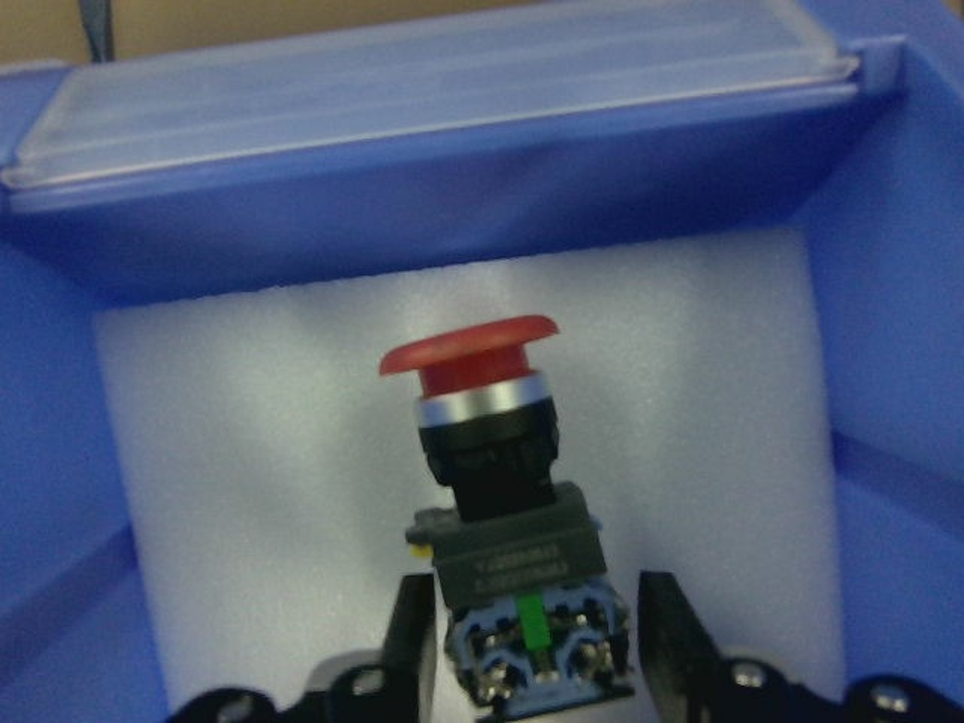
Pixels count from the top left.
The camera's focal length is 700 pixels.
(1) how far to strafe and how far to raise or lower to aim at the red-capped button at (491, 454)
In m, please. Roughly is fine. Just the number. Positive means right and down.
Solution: [-0.01, -0.04]
